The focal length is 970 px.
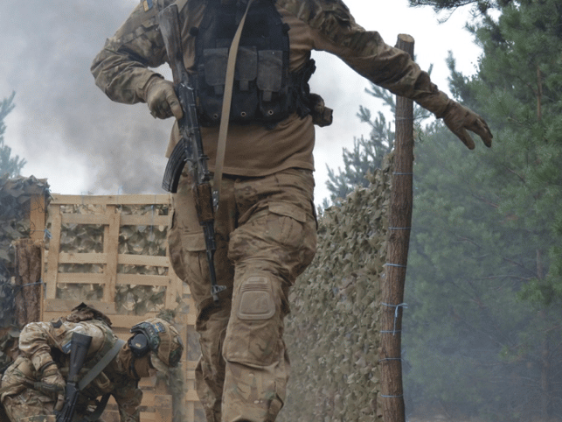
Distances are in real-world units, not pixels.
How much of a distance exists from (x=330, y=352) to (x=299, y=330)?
153 centimetres

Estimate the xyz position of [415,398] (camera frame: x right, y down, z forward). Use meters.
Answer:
(2.96, 4.17, 22.14)

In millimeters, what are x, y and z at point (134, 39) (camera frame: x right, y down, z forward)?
(-574, -670, 3776)

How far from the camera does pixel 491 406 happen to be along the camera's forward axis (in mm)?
19108

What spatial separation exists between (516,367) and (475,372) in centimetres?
74

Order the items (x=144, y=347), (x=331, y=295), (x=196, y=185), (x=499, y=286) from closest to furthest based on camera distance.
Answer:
1. (x=196, y=185)
2. (x=144, y=347)
3. (x=331, y=295)
4. (x=499, y=286)

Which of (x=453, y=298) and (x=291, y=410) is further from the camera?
(x=453, y=298)

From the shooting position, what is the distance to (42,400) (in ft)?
22.2

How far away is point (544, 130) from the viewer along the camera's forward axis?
26.4 ft

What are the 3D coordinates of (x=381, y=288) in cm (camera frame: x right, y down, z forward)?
(74, 58, 743)

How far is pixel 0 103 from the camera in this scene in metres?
24.8

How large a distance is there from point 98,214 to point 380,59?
634 centimetres

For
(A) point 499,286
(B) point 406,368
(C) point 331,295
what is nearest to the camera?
(C) point 331,295

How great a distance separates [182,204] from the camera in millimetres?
3715

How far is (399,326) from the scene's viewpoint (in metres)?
7.11

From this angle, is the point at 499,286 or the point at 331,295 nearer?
the point at 331,295

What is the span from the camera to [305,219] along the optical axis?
11.9 ft

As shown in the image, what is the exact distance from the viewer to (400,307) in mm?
7084

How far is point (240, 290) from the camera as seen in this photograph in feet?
11.1

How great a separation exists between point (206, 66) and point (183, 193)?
1.61 feet

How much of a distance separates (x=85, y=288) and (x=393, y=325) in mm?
4056

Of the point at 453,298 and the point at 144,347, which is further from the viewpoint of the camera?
the point at 453,298

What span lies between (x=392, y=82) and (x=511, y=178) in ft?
35.3
